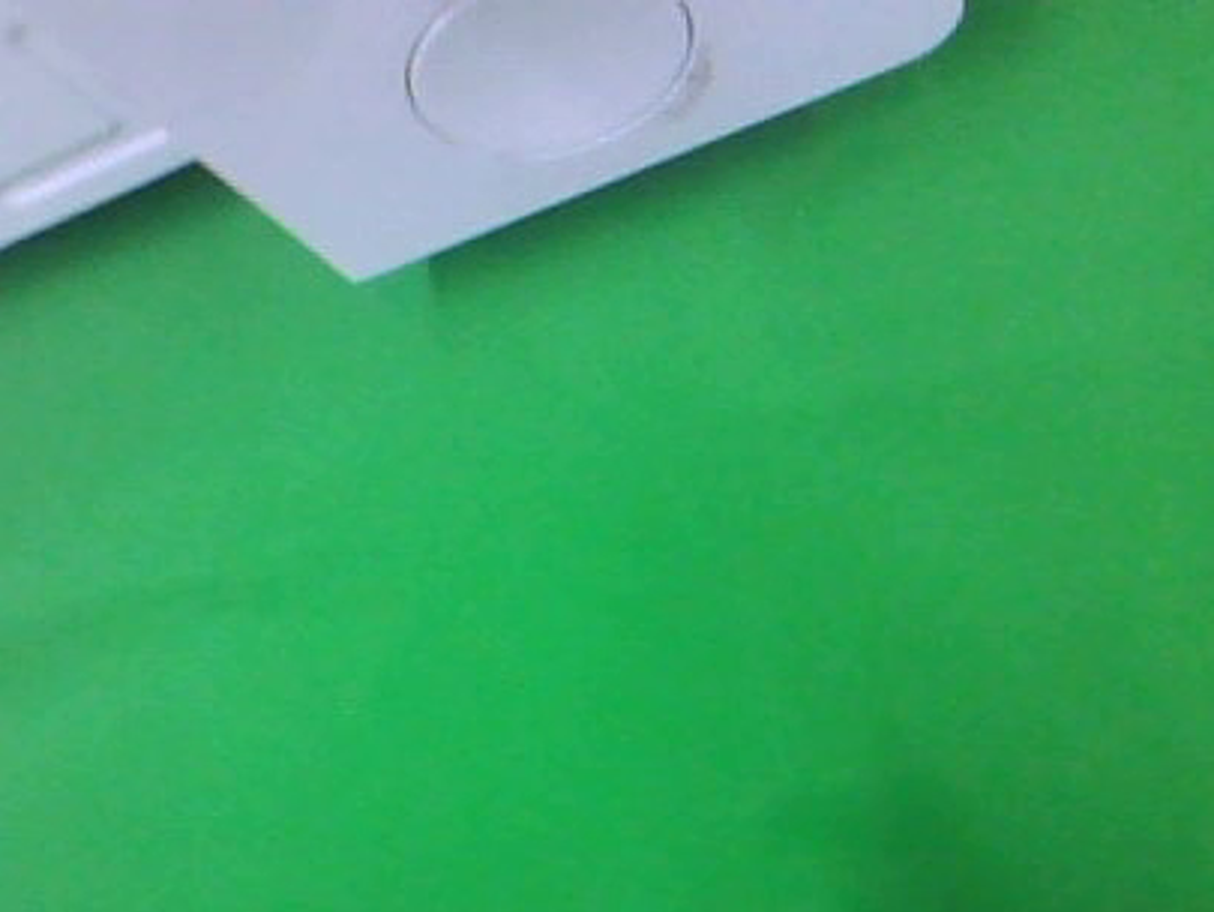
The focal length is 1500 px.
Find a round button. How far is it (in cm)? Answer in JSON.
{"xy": [511, 76], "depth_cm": 16.7}
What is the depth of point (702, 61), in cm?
16.9
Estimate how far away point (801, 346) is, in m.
0.20
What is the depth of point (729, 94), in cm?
17.5
